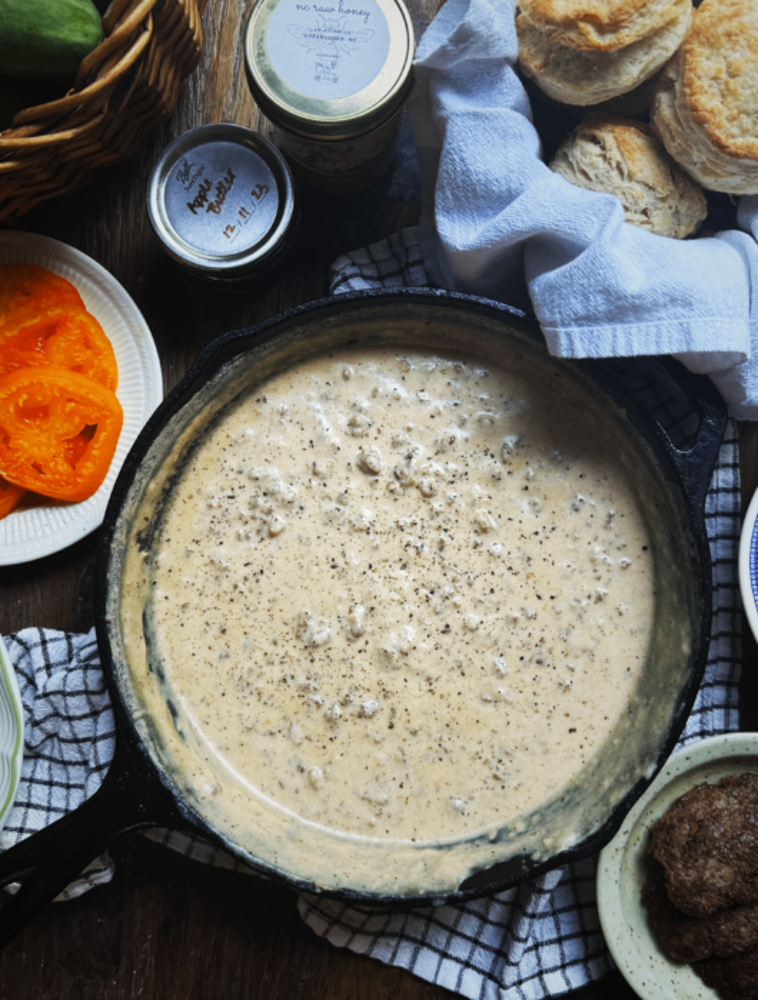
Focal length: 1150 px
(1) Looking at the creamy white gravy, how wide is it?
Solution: 26.9 cm
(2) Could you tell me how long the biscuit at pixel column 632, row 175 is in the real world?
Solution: 7.3 cm
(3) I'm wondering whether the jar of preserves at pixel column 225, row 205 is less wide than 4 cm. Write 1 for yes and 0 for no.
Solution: 0
